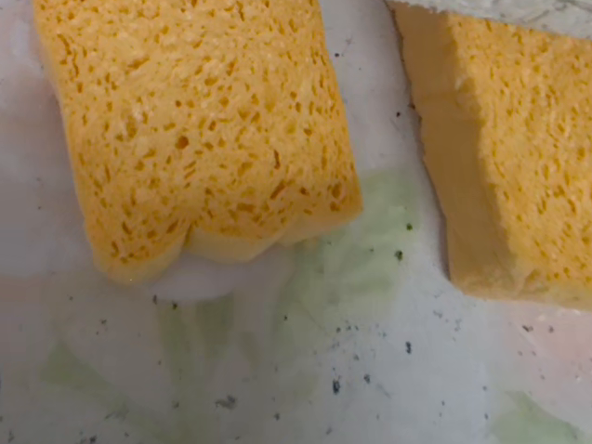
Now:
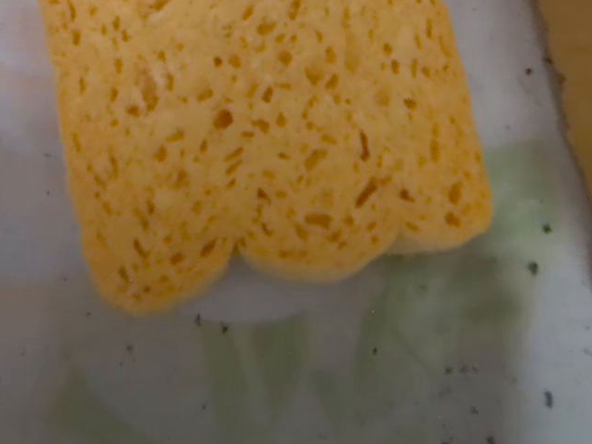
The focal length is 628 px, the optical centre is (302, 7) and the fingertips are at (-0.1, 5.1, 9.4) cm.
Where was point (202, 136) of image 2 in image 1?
[167, 153]
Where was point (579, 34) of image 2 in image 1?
[428, 87]
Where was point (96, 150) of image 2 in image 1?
[95, 164]
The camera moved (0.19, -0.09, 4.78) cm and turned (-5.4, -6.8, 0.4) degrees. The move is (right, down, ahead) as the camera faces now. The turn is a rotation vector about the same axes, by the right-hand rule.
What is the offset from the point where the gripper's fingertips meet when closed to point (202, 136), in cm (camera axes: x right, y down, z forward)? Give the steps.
In image 1: (167, 153)
Lens distortion: small, but non-square pixels can throw off triangulation
Depth ≈ 8.9 cm
Right of the camera = (x − centre x) × depth ÷ focal length = (202 − 302) × 8.9 ÷ 628 = -1.4 cm
Down from the camera = (y − centre y) × depth ÷ focal length = (136 − 7) × 8.9 ÷ 628 = 1.8 cm
Offset = (right, down, depth) − fingertips = (-1.4, 1.8, 8.9) − (-0.1, 5.1, 9.4) = (-1.3, -3.3, -0.5) cm
Between the fingers? no
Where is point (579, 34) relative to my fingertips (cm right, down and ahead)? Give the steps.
In image 1: (428, 87)
Lens distortion: small
Without the rotation = (428, 87) rotated by (5.4, 6.8, -0.4) degrees = (507, 28)
Parallax in x = 507 − 579 = -72 px
Pixels from centre = 507 − 302 = 205 px
Depth = (focal length × move right − pixels from centre × move ahead) ÷ parallax = (628 × 0.19 − 205 × 4.78) ÷ (-72) = (119.32 − 979.9) ÷ (-72) = -860.58 ÷ (-72) = 12.0 cm
Right of the camera = (x − centre x) × depth ÷ focal length = (579 − 302) × 12.0 ÷ 628 = 5.3 cm
Down from the camera = (y − centre y) × depth ÷ focal length = (34 − 7) × 12.0 ÷ 628 = 0.5 cm
Offset = (right, down, depth) − fingertips = (5.3, 0.5, 12.0) − (-0.1, 5.1, 9.4) = (5.4, -4.6, 2.6) cm
Between the fingers? no
